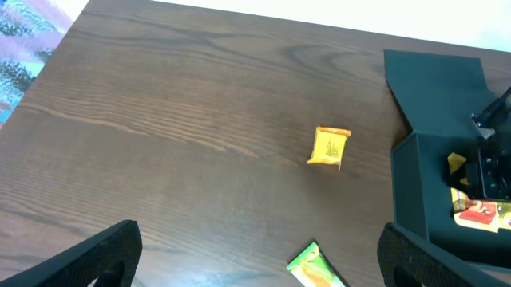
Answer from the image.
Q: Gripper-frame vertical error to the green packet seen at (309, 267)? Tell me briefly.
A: Looks like 26.1 centimeters down.
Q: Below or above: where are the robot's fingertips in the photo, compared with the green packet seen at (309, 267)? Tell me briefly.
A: In the photo, the robot's fingertips are above the green packet seen at (309, 267).
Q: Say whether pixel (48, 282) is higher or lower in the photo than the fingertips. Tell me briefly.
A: In the photo, pixel (48, 282) appears lower than the fingertips.
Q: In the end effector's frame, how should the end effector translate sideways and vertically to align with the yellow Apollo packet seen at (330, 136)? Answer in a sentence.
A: It's 12.9 centimeters to the right and 11.8 centimeters down in the gripper's frame.
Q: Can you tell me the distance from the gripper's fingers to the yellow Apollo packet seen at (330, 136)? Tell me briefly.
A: approx 38.7 centimeters
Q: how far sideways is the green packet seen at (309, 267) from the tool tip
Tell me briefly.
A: Close to 7.7 centimeters to the right.
